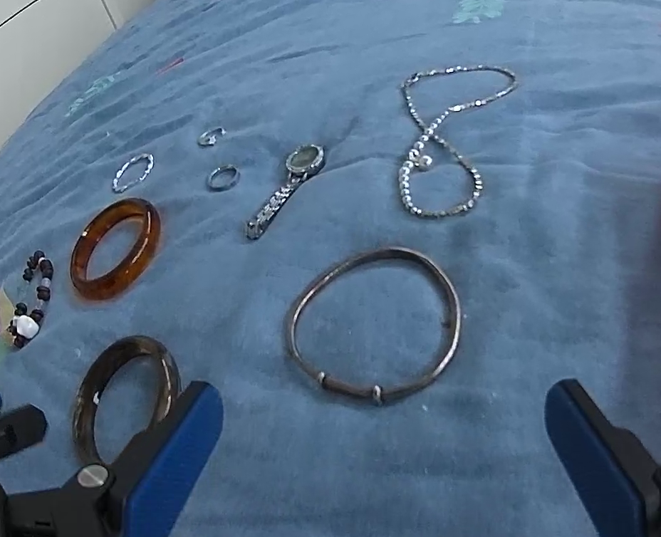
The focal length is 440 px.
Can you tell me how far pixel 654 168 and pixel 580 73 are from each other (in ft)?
0.344

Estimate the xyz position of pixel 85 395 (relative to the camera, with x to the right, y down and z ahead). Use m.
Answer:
(-0.132, 0.067, 0.201)

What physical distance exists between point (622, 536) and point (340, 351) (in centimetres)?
12.4

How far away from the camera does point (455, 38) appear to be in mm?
311

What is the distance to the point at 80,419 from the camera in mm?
193

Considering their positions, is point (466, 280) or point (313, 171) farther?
point (313, 171)

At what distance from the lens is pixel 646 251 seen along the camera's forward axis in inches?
5.79

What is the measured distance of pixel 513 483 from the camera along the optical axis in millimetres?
117

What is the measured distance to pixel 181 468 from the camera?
0.290 ft

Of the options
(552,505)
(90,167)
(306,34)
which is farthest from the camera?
(306,34)

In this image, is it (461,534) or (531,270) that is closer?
(461,534)

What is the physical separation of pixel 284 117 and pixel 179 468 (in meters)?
0.252

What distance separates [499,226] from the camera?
179 mm

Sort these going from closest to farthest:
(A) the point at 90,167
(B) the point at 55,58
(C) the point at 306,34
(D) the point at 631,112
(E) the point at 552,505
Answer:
(E) the point at 552,505
(D) the point at 631,112
(A) the point at 90,167
(C) the point at 306,34
(B) the point at 55,58

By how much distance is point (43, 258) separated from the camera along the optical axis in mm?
288

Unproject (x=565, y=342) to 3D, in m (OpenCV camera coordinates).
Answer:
(0.082, 0.027, 0.138)

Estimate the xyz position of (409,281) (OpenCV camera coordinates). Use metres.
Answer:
(0.032, 0.005, 0.178)

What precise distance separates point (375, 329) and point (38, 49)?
1.400 m

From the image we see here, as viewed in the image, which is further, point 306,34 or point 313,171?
point 306,34

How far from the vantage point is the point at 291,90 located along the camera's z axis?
313 millimetres

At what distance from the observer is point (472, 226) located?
0.603ft

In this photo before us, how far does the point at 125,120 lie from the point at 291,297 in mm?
327

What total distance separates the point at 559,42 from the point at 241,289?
295 mm
